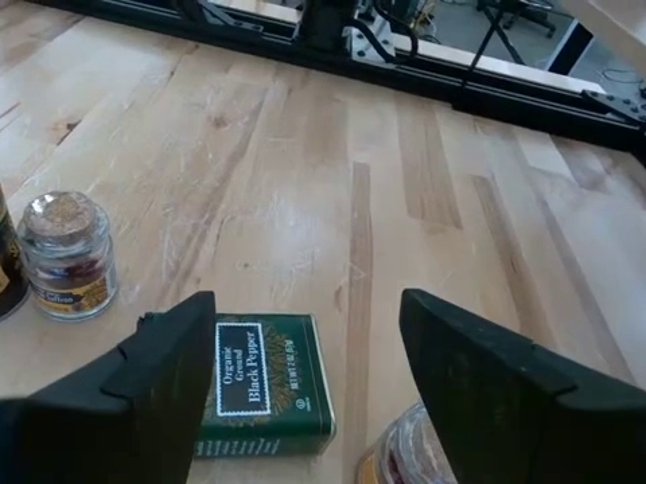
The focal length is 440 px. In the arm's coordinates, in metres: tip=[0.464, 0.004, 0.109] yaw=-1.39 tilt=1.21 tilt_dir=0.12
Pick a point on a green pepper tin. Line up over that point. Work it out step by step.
Green pepper tin: pixel (263, 383)
Going straight down, the gripper lands at: (245, 480)
Error right in the picture ≈ 0.002 m
Error up in the picture ≈ 0.025 m
Picture right, in the arm's axes = (cos(yaw), sin(yaw)) = (cos(-1.39), sin(-1.39)) = (0.180, -0.984)
Picture up, in the arm's axes = (-sin(yaw), cos(yaw)) = (0.984, 0.180)
Move = error right × picture right + error up × picture up = 0.002 × (0.180, -0.984) + 0.025 × (0.984, 0.180) = (0.025, 0.003) m
Target = tip + move = (0.464, 0.004) + (0.025, 0.003) = (0.489, 0.007) m
Distance to move = √(0.025² + 0.003²) = 0.025 m
Lined up before the move (within 0.02 m)? 0.025 ≥ 0.02, so no
